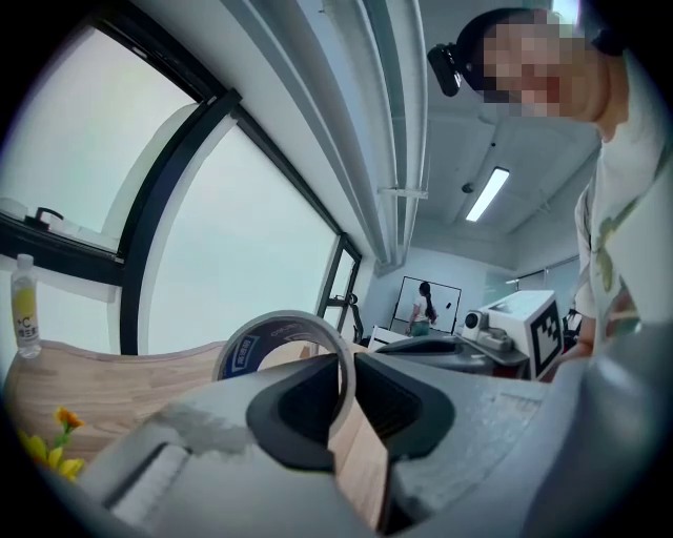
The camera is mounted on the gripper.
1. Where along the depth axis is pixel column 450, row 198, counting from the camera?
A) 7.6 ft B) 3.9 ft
A) 7.6 ft
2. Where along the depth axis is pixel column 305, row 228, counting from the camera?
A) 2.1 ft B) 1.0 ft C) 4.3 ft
C) 4.3 ft
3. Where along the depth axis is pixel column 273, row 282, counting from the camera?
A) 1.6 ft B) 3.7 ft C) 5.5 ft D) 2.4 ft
B) 3.7 ft
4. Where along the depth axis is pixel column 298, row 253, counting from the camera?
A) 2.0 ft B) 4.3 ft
B) 4.3 ft
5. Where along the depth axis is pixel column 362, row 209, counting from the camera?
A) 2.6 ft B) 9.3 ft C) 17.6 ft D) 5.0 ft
D) 5.0 ft
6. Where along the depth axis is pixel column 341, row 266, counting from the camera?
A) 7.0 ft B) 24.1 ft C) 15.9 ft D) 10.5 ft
A) 7.0 ft
